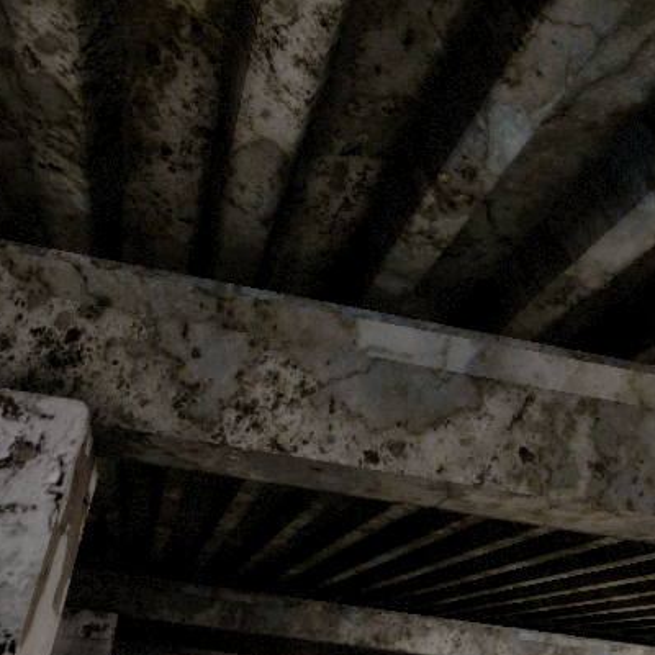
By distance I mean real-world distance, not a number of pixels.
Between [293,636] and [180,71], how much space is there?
696 cm

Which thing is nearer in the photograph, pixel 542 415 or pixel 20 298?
pixel 20 298

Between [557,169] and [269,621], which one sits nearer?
[557,169]

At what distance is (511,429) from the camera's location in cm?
167

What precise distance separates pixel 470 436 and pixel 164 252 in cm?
119

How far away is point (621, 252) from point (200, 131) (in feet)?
4.09

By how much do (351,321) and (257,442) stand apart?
43cm

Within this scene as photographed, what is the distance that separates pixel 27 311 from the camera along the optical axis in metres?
1.33

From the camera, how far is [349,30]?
120 cm

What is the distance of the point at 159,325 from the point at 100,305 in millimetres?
173

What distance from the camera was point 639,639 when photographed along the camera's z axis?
893 centimetres

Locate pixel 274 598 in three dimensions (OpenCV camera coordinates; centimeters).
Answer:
(-71, 327, 664)

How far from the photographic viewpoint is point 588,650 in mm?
7726

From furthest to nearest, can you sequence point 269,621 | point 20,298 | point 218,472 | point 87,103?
1. point 269,621
2. point 218,472
3. point 20,298
4. point 87,103

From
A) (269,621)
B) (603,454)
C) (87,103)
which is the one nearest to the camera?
(87,103)

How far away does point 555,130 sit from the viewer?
1452mm

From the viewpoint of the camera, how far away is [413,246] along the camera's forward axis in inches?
62.6

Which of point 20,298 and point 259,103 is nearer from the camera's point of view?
point 259,103

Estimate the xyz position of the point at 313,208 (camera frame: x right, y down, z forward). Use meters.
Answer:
(-0.05, -0.39, 1.68)

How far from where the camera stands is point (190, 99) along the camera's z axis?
1328 millimetres

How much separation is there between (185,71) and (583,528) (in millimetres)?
1872

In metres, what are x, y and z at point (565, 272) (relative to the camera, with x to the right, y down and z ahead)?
(0.70, -0.18, 1.69)

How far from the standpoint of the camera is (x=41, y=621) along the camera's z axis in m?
1.16
